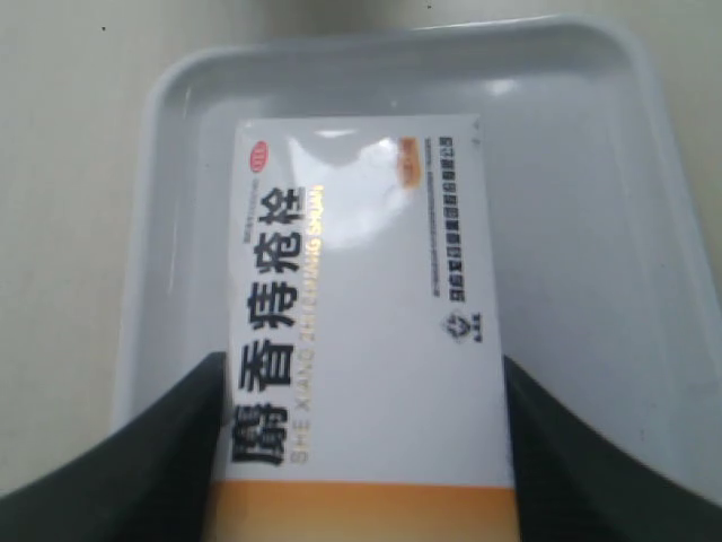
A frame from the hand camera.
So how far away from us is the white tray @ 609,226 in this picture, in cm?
19.4
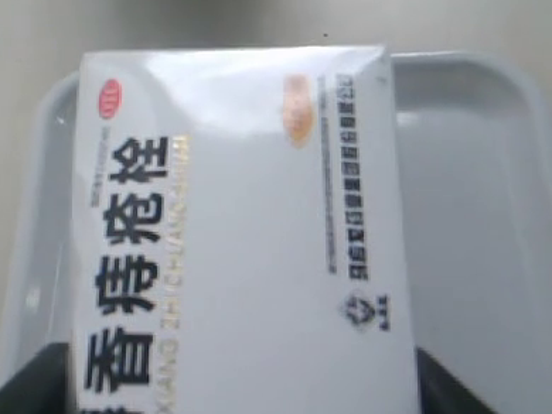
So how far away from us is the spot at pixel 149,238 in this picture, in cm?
10.2
